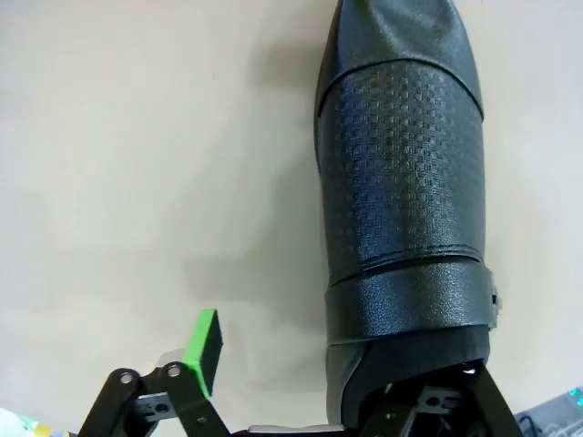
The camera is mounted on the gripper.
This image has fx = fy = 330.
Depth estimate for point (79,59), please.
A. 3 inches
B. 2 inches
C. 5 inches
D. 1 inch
C.

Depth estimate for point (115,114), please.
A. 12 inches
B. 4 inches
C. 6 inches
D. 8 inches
C.

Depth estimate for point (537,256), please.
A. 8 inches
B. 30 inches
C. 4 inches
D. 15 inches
A.

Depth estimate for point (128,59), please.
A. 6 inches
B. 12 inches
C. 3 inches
A.

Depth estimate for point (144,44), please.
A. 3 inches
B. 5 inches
B.

